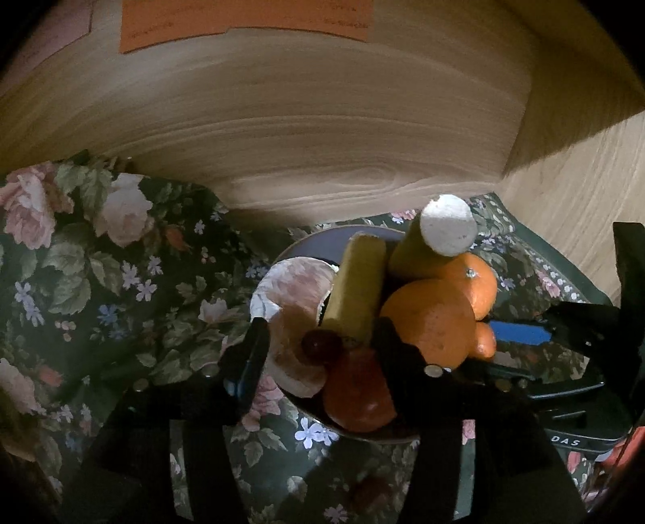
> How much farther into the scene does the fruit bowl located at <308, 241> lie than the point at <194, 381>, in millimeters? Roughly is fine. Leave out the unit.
152
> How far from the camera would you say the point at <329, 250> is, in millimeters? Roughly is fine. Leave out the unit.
221
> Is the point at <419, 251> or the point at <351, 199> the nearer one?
point at <419, 251>
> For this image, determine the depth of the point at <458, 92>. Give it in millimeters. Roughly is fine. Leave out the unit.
209
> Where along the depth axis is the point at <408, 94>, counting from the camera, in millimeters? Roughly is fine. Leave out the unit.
200
